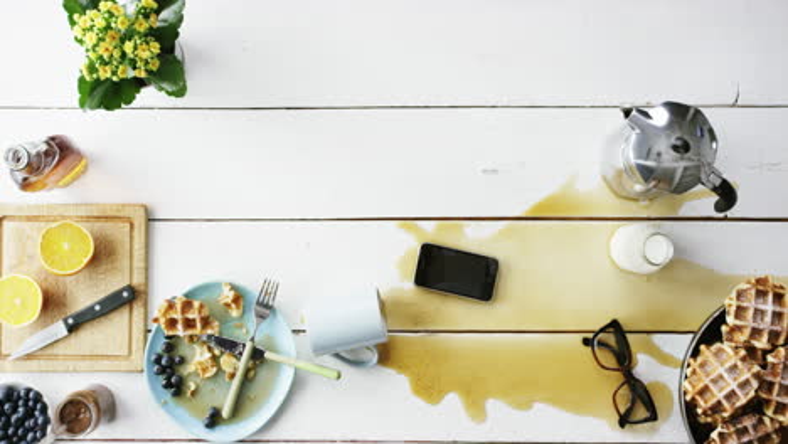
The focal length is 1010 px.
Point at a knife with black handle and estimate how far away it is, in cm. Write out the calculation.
Pixel: (74, 322)
Edges: (9, 357), (133, 290)
Size in the image = sqrt((133 - 9)^2 + (357 - 290)^2) = 141 px
Actual size ≈ 20.2 cm
Depth = focal length * actual size / size in the image = 1010 * 20.2 / 141 = 144.7 cm
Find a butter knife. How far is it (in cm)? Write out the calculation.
Pixel: (270, 355)
Edges: (201, 337), (340, 375)
Size in the image = sqrt((340 - 201)^2 + (375 - 337)^2) = 144 px
Actual size ≈ 20.4 cm
Depth = focal length * actual size / size in the image = 1010 * 20.4 / 144 = 143.1 cm
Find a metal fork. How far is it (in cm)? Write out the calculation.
Pixel: (250, 345)
Edges: (224, 417), (271, 280)
Size in the image = sqrt((271 - 224)^2 + (417 - 280)^2) = 145 px
Actual size ≈ 20.7 cm
Depth = focal length * actual size / size in the image = 1010 * 20.7 / 145 = 144.2 cm
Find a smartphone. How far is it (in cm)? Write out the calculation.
Pixel: (457, 271)
Edges: (418, 263), (494, 281)
Size in the image = sqrt((494 - 418)^2 + (281 - 263)^2) = 78 px
Actual size ≈ 11.1 cm
Depth = focal length * actual size / size in the image = 1010 * 11.1 / 78 = 143.7 cm
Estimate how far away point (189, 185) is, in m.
1.47
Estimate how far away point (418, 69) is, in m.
1.46
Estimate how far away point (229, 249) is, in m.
1.46
